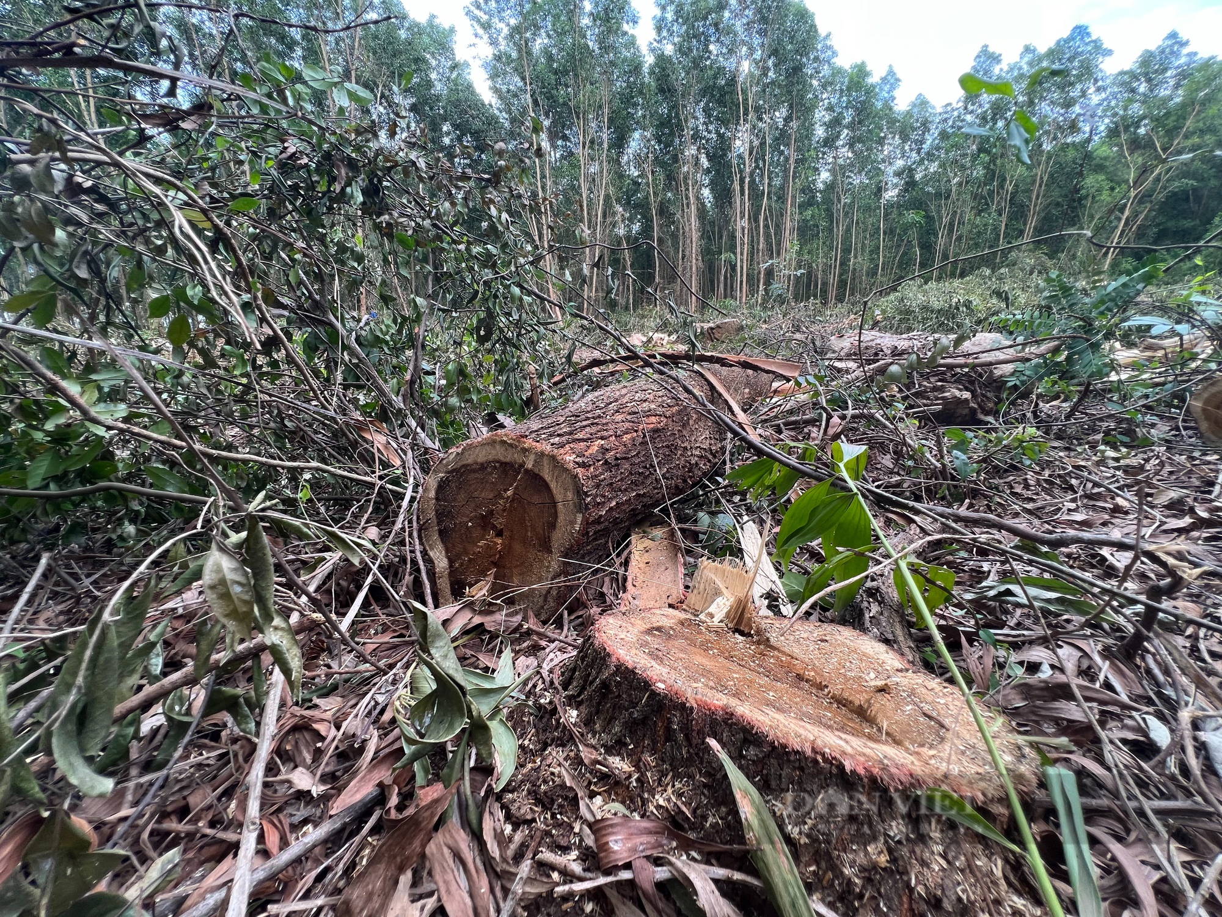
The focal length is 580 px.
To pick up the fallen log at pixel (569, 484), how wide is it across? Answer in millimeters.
Something like 332 mm.
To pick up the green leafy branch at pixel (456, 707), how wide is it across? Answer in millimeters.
Something like 157 mm.
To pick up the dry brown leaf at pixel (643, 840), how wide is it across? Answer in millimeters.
Something like 42 mm.
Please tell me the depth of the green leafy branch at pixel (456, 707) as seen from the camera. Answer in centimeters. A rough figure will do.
59 cm or so.
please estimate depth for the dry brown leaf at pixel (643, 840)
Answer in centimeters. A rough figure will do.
That's 64 cm.
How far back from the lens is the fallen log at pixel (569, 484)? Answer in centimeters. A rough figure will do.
I'd say 118 cm.
